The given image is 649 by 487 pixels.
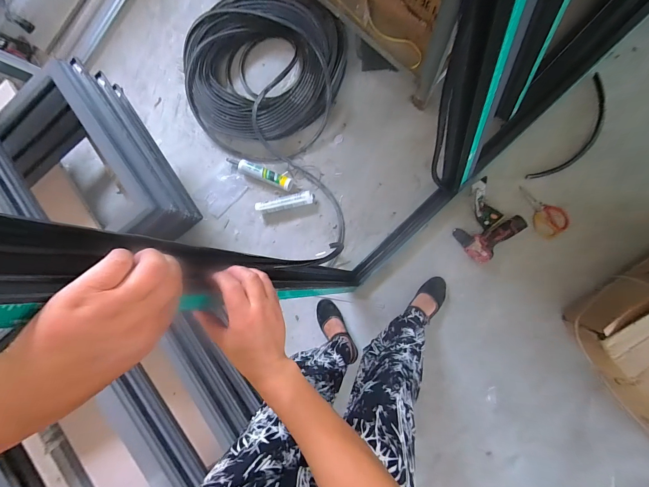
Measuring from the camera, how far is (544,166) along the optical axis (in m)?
1.007

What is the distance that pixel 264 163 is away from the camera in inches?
47.26

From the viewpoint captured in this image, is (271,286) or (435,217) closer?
(271,286)

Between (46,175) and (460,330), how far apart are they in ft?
5.284

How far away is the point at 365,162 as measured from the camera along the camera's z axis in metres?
1.153

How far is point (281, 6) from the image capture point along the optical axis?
1.116 meters

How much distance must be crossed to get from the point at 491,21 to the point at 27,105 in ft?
3.838

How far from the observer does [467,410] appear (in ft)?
3.636

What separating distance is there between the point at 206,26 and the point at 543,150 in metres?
1.288

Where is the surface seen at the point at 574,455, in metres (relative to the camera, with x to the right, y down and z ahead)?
(0.845, 0.717, 1.009)

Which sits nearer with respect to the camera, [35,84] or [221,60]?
[35,84]

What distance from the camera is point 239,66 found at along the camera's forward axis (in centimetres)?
122.0

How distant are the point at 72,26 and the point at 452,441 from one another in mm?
2285

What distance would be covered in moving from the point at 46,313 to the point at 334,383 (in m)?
0.792

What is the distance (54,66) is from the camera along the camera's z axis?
32.75 inches

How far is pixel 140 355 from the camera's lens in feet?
0.793

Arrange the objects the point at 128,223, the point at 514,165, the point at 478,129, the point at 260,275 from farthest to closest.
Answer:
the point at 514,165 > the point at 128,223 > the point at 478,129 > the point at 260,275

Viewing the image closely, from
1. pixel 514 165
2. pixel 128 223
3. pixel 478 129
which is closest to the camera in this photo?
pixel 478 129

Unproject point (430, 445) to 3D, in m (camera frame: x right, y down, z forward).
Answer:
(0.401, 0.763, 1.129)

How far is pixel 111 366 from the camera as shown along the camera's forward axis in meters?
0.223

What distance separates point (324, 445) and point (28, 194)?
105.8 cm

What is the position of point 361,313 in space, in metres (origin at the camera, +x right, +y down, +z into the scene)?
(0.144, 0.272, 1.154)
